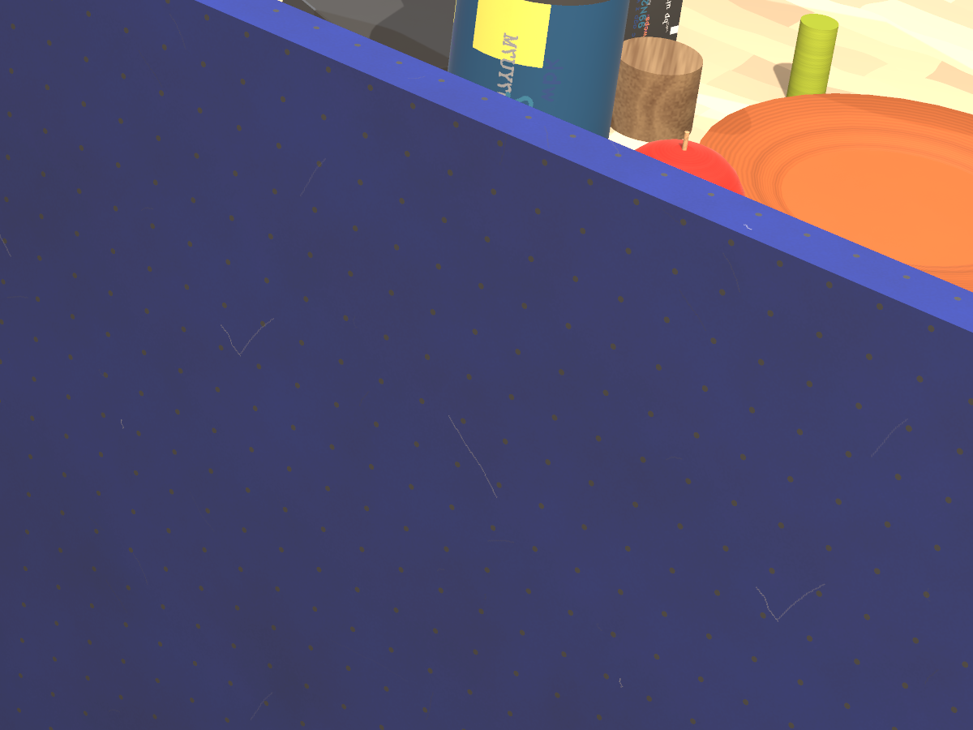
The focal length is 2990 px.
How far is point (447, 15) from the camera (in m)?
1.74
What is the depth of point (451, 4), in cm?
175.0
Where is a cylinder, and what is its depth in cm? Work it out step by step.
Position in the image: (812, 55)
Edge pixels: (806, 94), (820, 14)
Apparent span = √((820 - 806)² + (94 - 14)²) = 81 px
True span ≈ 4.8 cm
Depth = focal length · true span / apparent span = 2990 · 4.8 / 81 = 177.2 cm
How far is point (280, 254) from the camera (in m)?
0.94
